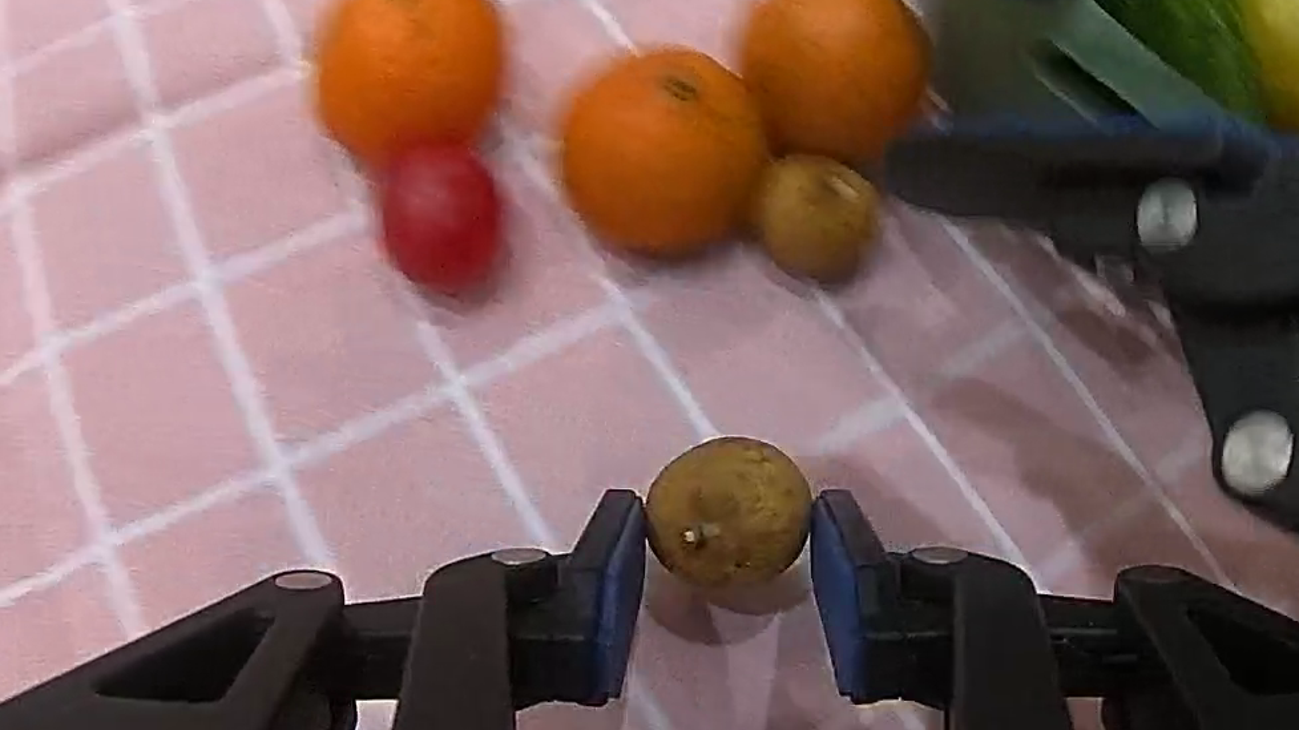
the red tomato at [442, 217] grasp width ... 0.024 m
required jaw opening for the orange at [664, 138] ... 0.042 m
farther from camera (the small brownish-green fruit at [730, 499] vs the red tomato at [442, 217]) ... The red tomato
